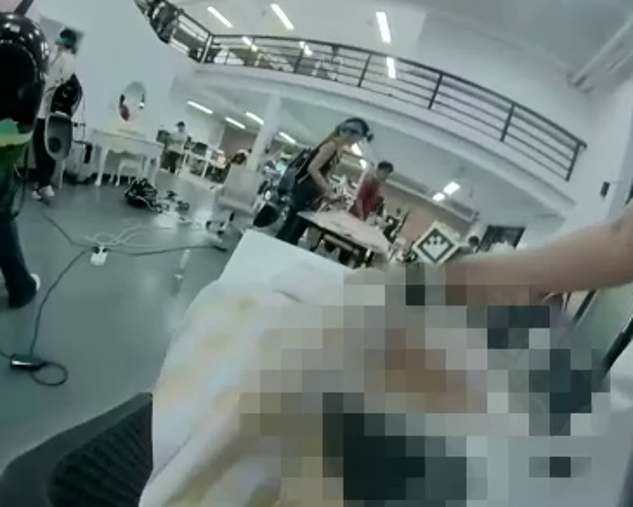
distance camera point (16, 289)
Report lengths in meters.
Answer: 0.683
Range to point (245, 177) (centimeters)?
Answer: 321.7
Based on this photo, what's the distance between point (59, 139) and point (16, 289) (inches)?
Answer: 74.1
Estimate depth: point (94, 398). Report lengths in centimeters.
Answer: 65.7
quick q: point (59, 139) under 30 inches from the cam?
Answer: No
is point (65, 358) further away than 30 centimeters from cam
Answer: Yes
